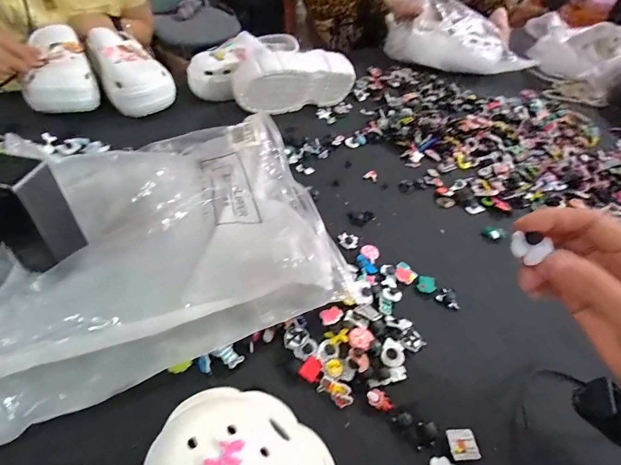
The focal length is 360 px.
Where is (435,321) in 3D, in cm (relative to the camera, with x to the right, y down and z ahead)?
(14.3, 10.2, 41.6)

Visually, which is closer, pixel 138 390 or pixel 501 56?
pixel 138 390

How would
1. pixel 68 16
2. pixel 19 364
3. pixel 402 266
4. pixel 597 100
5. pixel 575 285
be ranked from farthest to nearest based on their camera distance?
pixel 597 100, pixel 68 16, pixel 402 266, pixel 19 364, pixel 575 285

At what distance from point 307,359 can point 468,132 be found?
21.22 inches

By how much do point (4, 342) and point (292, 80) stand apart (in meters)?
0.57

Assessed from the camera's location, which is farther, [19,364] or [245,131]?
[245,131]

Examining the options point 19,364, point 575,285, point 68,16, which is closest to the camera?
point 575,285

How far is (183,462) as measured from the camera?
9.21 inches

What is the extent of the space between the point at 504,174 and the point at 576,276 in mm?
448

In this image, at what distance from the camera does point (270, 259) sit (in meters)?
0.40

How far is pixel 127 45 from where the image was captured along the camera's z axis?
2.106 feet

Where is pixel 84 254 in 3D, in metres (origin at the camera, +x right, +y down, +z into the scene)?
(-0.249, 0.025, 0.400)

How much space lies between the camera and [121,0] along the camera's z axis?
0.78m

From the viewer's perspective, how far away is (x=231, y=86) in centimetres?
67.8

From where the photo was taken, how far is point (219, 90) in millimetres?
685

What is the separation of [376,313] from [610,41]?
1031mm

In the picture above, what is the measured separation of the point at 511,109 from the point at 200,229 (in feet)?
2.38

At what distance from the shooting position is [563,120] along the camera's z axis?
0.77m

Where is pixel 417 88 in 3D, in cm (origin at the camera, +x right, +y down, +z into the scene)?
(24.0, -32.4, 81.7)

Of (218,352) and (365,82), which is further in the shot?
(365,82)

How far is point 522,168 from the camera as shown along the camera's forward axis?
0.62 m

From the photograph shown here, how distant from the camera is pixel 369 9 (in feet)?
2.94

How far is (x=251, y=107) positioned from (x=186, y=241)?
0.37 meters
